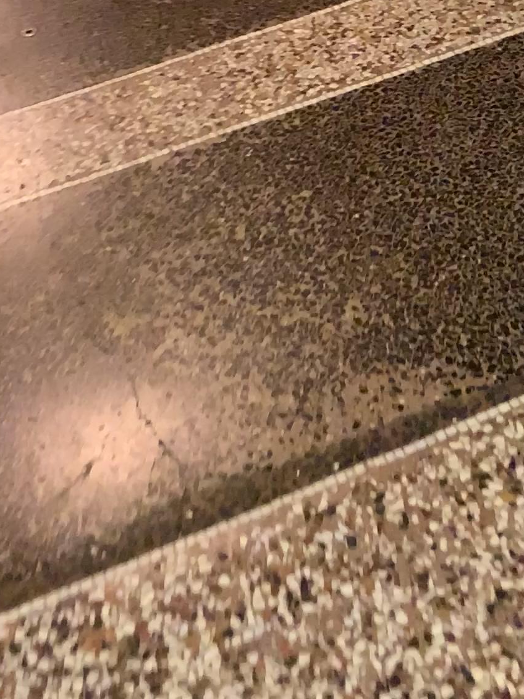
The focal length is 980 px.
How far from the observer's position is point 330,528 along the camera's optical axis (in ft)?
4.25

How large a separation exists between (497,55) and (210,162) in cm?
62

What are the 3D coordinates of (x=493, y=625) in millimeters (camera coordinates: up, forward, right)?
(-321, 1215, 269)

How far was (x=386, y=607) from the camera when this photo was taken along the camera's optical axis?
48.4 inches

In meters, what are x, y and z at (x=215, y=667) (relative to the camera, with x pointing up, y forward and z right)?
(-0.37, 1.20, -0.06)

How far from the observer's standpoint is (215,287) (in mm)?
1573

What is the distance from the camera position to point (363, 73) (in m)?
1.92

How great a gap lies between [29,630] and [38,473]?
0.22 meters

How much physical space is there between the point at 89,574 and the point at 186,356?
363mm

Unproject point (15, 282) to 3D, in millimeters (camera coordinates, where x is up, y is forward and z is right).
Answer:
(110, 1611, -409)

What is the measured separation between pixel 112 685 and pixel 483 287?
0.79m

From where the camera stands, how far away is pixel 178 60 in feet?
6.53

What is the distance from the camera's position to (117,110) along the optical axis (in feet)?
6.21

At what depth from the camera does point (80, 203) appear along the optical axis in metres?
1.72

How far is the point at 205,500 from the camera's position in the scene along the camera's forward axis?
134 cm

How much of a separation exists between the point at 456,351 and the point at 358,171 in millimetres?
431

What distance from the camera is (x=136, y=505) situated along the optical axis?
1.34 meters
